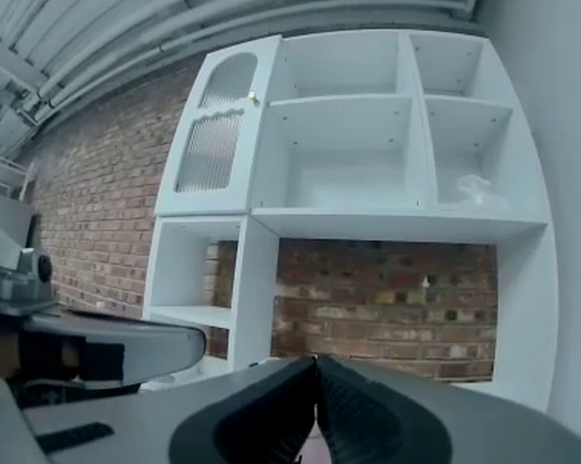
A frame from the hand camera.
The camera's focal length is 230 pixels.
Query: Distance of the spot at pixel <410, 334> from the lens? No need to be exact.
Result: Roughly 62 cm.
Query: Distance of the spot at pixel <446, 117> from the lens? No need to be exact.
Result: Roughly 51 cm.
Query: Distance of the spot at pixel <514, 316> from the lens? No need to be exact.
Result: Roughly 42 cm.
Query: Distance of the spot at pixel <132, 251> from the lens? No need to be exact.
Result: Roughly 101 cm.
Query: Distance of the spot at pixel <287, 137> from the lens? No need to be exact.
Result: Roughly 72 cm.
